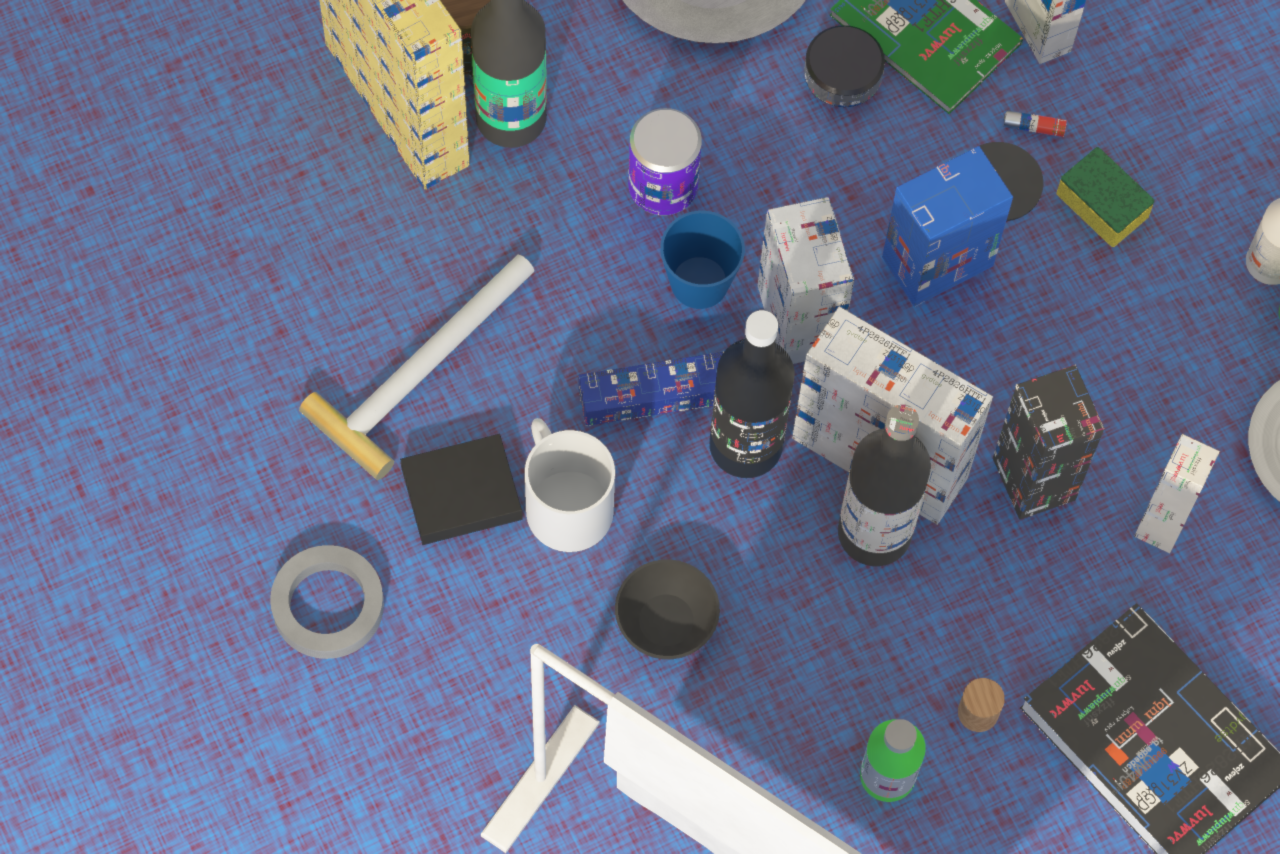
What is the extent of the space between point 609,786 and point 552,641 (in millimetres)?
161

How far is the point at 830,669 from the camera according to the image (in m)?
3.28

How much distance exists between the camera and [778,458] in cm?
335.7

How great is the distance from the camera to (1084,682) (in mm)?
3250

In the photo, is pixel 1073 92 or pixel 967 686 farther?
pixel 1073 92

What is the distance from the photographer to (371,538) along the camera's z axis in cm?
332.5

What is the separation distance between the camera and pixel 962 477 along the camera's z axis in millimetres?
3312

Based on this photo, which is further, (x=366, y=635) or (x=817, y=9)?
(x=817, y=9)

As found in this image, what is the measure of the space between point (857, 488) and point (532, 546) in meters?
0.36

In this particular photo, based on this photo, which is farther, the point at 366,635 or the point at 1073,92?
the point at 1073,92

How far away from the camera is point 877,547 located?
327.3 centimetres

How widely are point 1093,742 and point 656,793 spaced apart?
0.51m

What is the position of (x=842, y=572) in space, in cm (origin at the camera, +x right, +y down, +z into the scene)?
(20.5, 14.7, 332.2)

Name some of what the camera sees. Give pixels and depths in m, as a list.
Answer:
- sponge (1105, 196): 3.443 m

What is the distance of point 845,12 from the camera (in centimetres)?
355.0

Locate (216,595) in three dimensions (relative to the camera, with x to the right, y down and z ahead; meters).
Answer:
(-0.426, 0.169, 3.299)

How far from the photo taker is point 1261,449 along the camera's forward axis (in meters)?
3.37

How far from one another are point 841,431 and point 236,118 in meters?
0.75
